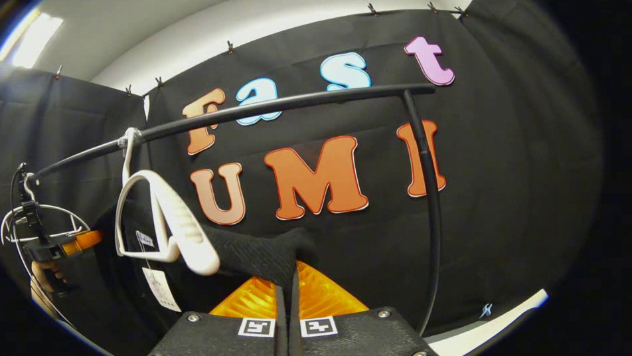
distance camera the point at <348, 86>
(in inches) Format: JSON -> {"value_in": 31.6}
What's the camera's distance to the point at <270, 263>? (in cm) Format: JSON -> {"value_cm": 11.7}
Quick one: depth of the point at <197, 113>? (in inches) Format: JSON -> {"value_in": 38.0}
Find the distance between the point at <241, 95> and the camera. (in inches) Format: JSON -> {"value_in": 36.1}
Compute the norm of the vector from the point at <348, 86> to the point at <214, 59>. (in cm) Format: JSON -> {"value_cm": 84.7}
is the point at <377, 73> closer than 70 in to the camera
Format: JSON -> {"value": true}
